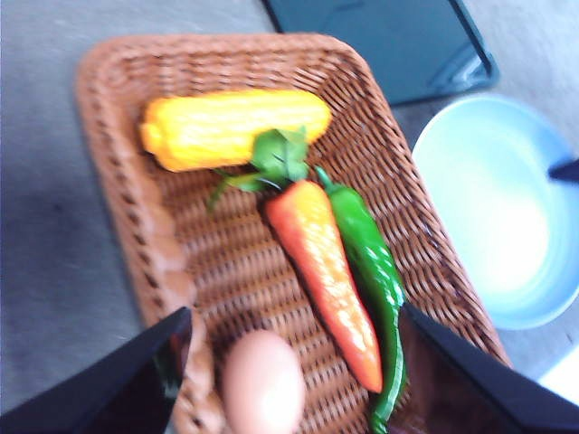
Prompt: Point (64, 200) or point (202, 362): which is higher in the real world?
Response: It's point (202, 362).

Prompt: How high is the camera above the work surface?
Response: It's 26.4 centimeters up.

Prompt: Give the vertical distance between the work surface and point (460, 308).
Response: Its height is 5.5 centimeters.

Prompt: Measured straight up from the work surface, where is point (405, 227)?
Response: It's 4.6 centimeters up.

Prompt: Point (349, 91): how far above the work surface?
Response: It's 4.9 centimeters up.

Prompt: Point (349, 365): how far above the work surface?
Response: Its height is 2.2 centimeters.

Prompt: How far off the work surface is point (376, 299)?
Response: It's 3.2 centimeters up.

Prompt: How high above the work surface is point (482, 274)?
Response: Its height is 0.0 centimeters.

